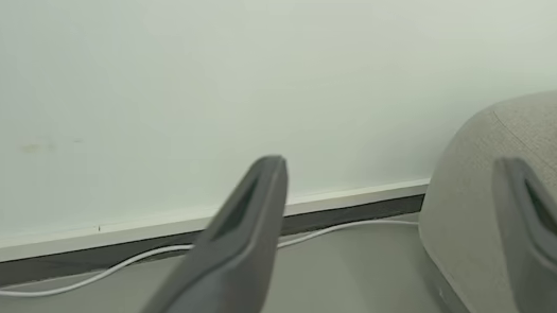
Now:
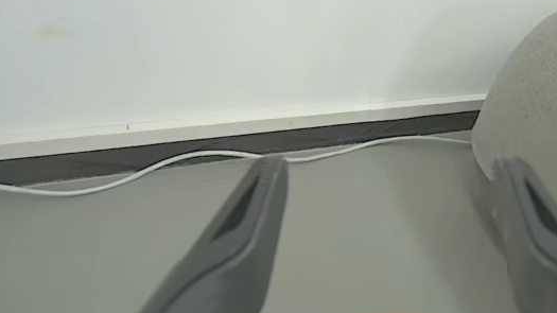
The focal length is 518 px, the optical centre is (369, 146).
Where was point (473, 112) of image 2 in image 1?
[419, 196]
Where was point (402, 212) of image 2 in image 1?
[357, 295]
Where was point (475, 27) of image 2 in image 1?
[417, 120]
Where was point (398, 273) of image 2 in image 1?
out of view
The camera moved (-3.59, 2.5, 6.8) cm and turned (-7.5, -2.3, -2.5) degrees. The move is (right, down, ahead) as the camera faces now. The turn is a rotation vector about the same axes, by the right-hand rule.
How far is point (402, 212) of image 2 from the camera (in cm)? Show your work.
Same point in image 1: (357, 295)
Lens distortion: small
With the camera's turn undone = (357, 295) rotated by (7.5, 2.3, 2.5) degrees = (373, 224)
Shift in x = 373 - 402 = -29 px
Pixels from centre = 373 - 369 = 4 px
Depth = (focal length * move right - pixels from centre * move ahead) / shift = (518 * (-3.59) - 4 * 6.8) / (-29) = (-1859.62 - 27.2) / (-29) = -1886.82 / (-29) = 65.1 cm
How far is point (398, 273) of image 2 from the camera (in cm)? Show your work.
Same point in image 1: out of view, so can't triangulate
Depth by eye ~ 58.7 cm
